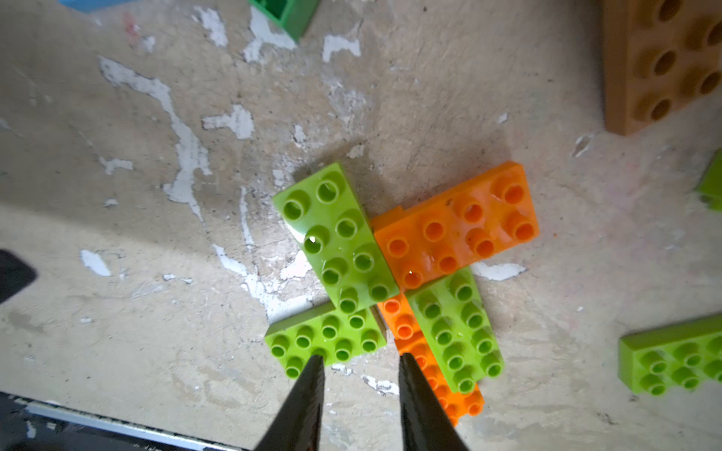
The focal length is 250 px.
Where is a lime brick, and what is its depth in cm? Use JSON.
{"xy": [324, 217], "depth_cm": 10.8}
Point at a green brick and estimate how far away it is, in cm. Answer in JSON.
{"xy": [447, 306], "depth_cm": 12.0}
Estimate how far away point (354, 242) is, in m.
0.111
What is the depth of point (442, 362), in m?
0.128
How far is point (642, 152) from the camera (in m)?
0.113
